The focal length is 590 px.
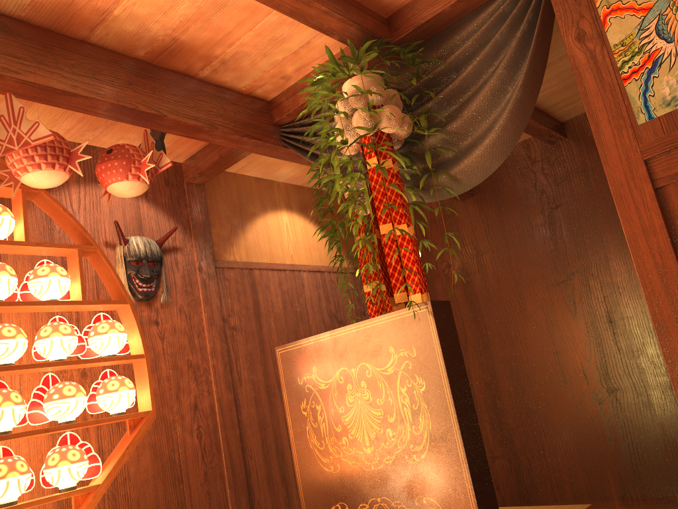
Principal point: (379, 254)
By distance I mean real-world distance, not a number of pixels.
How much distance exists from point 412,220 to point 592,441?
236 cm

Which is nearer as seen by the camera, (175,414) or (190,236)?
(175,414)

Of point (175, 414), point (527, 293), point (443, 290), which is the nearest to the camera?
point (175, 414)

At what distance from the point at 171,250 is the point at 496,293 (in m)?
2.36

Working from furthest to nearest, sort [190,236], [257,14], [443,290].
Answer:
[443,290] → [190,236] → [257,14]

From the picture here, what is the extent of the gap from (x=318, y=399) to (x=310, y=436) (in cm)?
16

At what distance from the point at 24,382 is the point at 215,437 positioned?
3.27ft

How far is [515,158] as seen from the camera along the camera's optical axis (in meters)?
4.36

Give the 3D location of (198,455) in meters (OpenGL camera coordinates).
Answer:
(-0.94, -1.04, -3.04)

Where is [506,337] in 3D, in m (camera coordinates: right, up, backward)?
(0.94, -0.61, -4.34)

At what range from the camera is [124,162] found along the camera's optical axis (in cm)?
218

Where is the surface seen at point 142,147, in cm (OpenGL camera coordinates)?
(-98, 44, -242)

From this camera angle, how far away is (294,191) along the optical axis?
421 centimetres

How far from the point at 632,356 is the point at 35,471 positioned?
3.36 m

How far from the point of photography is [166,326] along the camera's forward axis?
10.3ft

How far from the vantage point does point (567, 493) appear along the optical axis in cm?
400

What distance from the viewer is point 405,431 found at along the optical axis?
2128 millimetres

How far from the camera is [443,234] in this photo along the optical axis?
15.5 ft

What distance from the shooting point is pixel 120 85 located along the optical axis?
7.81ft

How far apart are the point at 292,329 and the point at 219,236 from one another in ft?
2.50

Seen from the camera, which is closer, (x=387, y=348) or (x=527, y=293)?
(x=387, y=348)

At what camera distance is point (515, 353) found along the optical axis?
4.28 meters
